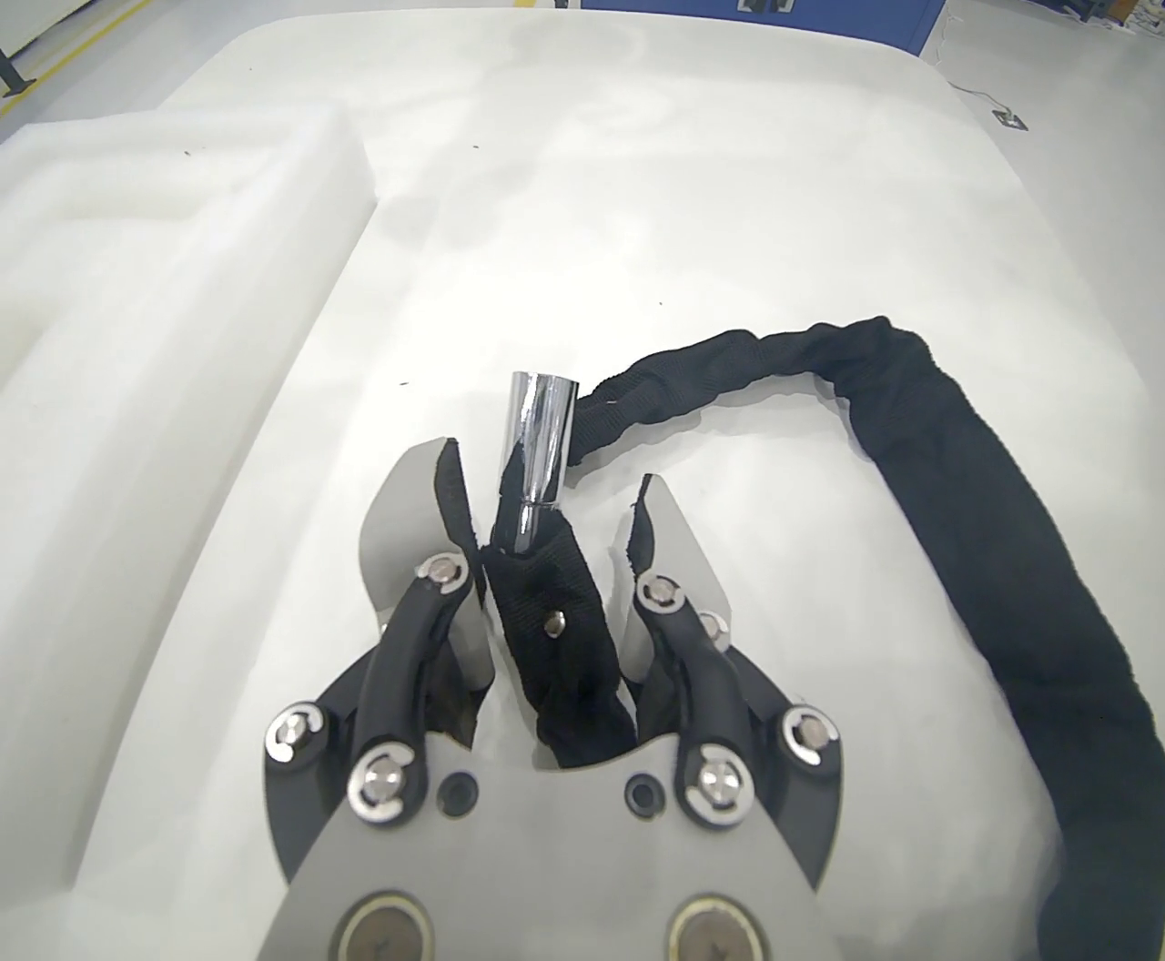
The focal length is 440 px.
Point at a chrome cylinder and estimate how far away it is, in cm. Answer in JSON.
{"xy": [540, 419], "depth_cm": 11.8}
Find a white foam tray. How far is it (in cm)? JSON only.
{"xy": [176, 251], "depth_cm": 15.8}
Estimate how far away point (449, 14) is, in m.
0.340
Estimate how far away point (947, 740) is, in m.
0.116
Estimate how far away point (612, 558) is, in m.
0.142
